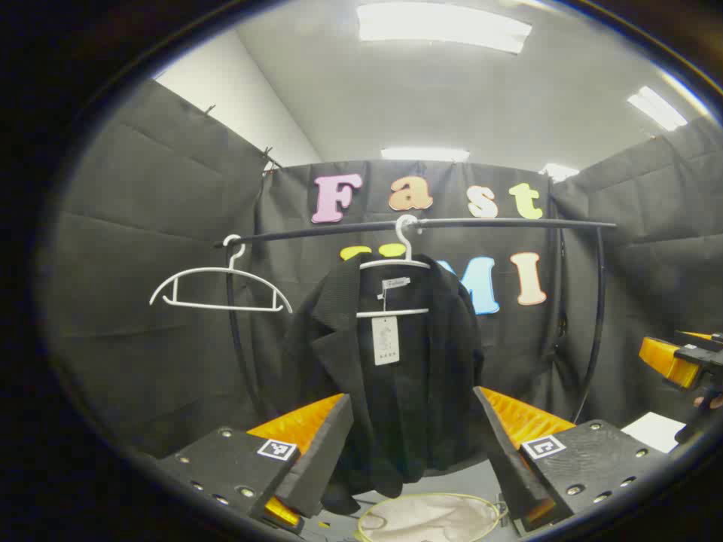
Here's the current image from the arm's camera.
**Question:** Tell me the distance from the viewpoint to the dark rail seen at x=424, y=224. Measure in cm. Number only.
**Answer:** 45

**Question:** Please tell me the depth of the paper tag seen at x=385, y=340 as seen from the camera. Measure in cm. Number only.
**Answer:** 41

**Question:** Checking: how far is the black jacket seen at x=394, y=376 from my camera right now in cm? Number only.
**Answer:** 41

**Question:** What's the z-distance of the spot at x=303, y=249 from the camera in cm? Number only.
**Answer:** 128

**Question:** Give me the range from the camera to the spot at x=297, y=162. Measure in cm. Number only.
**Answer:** 234

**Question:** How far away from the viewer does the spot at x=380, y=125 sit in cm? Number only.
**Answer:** 239

